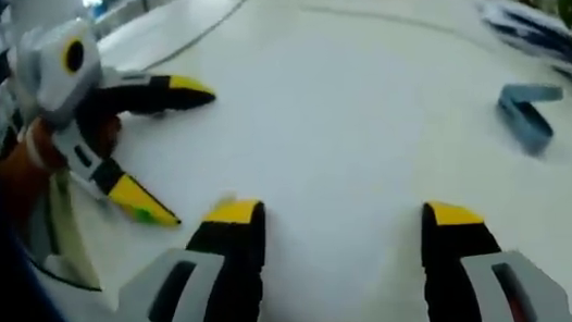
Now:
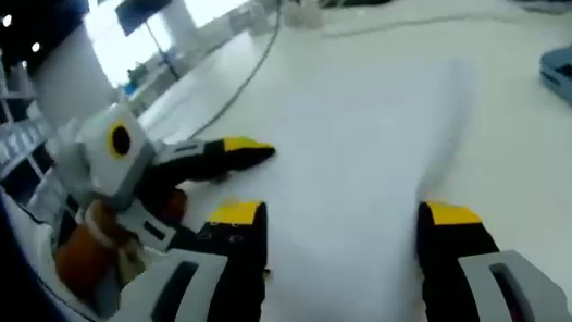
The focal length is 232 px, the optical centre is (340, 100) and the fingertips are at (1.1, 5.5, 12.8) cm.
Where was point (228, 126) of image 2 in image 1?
[181, 66]
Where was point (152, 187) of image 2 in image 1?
[92, 111]
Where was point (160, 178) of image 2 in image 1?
[101, 103]
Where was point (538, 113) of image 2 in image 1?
[486, 138]
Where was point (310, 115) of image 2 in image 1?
[262, 76]
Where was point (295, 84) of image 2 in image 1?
[256, 43]
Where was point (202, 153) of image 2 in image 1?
[147, 85]
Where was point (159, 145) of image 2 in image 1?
[108, 68]
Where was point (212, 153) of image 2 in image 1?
[156, 87]
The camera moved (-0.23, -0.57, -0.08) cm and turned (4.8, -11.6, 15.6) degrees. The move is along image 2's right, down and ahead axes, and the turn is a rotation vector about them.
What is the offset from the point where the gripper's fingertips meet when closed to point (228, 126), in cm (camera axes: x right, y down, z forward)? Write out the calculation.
Match in image 1: (181, 66)
Lens distortion: too large to triangulate
Depth by eye ≈ 29.3 cm
Right of the camera ≈ -15.4 cm
Down from the camera ≈ 3.7 cm
From the fingertips = (right, down, depth) − fingertips = (-15.4, 3.7, 29.3) − (1.1, 5.5, 12.8) = (-16.5, -1.8, 16.5) cm
Between the fingers? no
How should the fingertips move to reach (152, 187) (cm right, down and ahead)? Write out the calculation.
Match in image 1: (92, 111)
Lens distortion: too large to triangulate
Depth by eye ≈ 14.7 cm
Right of the camera ≈ -17.1 cm
Down from the camera ≈ 8.0 cm
From the fingertips = (right, down, depth) − fingertips = (-17.1, 8.0, 14.7) − (1.1, 5.5, 12.8) = (-18.2, 2.5, 1.9) cm
Between the fingers? no
